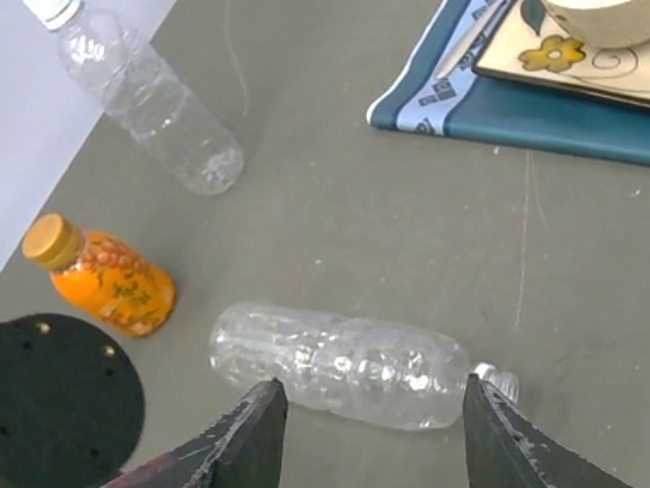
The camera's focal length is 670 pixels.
tool tip to the squat orange bottle at <96, 272> along axis	26.4 centimeters
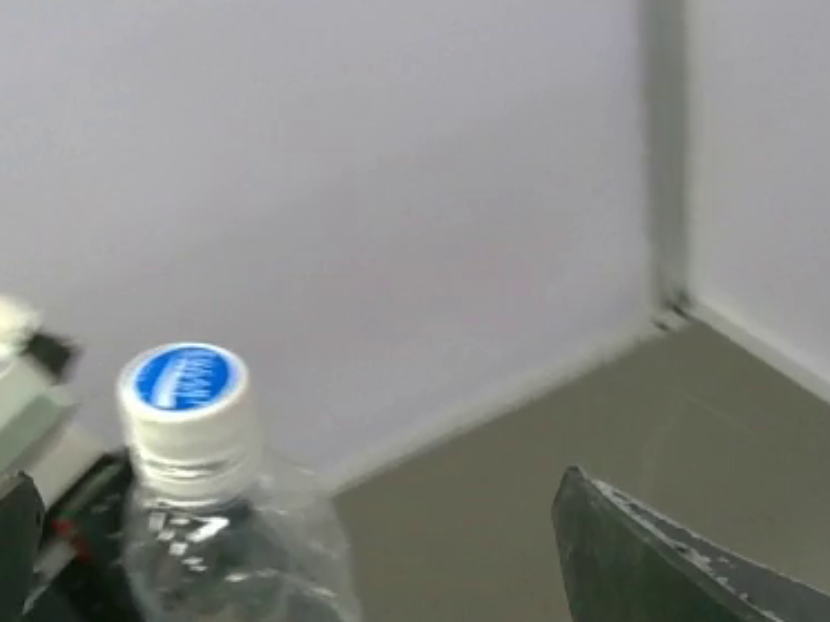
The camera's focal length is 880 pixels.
tool tip to the bottle at <237, 545> along axis	2.9 centimeters
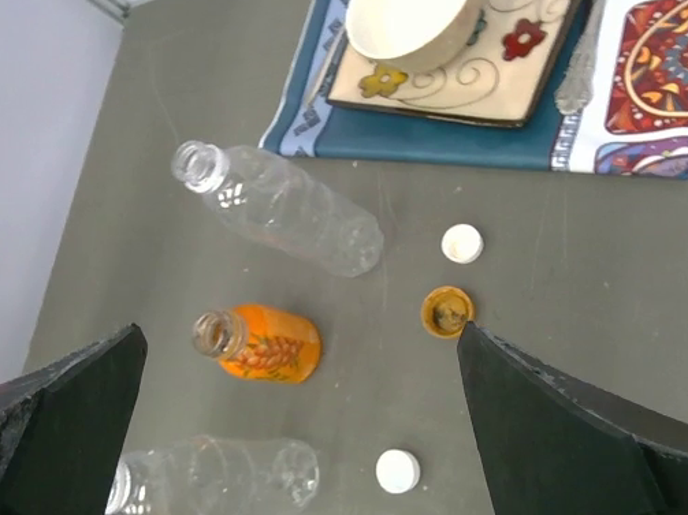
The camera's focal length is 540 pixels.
tool tip to the bottle at <261, 196> along axis	18.3 centimeters
